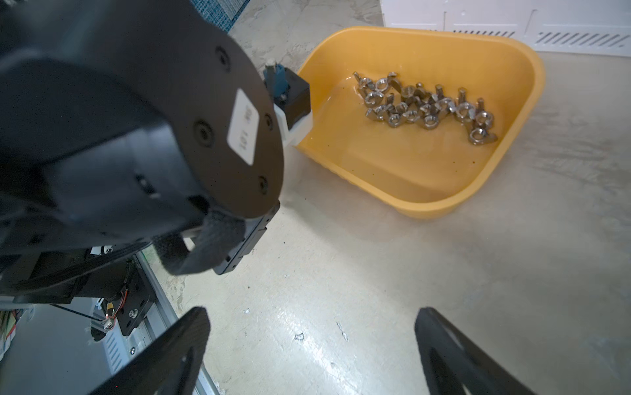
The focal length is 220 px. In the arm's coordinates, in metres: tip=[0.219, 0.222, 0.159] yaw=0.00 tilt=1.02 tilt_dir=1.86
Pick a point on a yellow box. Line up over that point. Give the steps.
Yellow box: pixel (421, 169)
Spot straight below the gripper: (378, 323)
Error right in the image ≈ 0.068 m
Error up in the image ≈ 0.141 m
Image right, in the arm's axes = (cos(yaw), sin(yaw)) = (cos(0.00), sin(0.00)) = (1.000, 0.000)
Image up, in the arm's axes = (-sin(yaw), cos(yaw)) = (0.000, 1.000)
Move = error right * image right + error up * image up = 0.068 * (1.000, 0.000) + 0.141 * (0.000, 1.000) = (0.068, 0.141) m
New position = tip + move = (0.219, 0.222) + (0.068, 0.141) = (0.287, 0.363) m
Distance to move = sqrt(0.068^2 + 0.141^2) = 0.157 m
Already lined up (within 0.02 m)? 0.157 >= 0.02, so no
